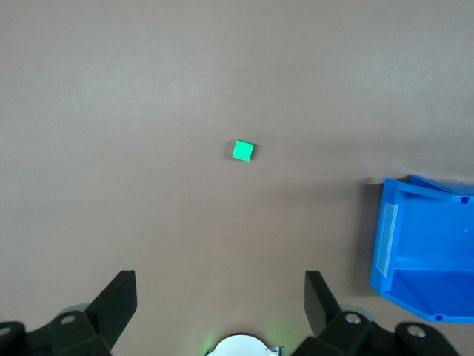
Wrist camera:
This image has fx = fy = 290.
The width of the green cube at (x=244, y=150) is 3.5 cm.
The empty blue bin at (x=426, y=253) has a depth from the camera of 62.8 cm.
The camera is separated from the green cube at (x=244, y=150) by 57.3 cm.
